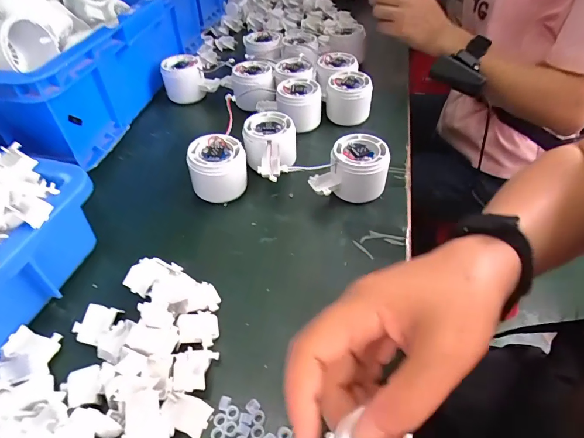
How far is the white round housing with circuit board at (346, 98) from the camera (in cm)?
49.5
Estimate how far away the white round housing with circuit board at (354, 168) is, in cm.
38.7
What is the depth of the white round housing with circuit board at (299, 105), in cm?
48.6
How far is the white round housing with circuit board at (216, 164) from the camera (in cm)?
39.2
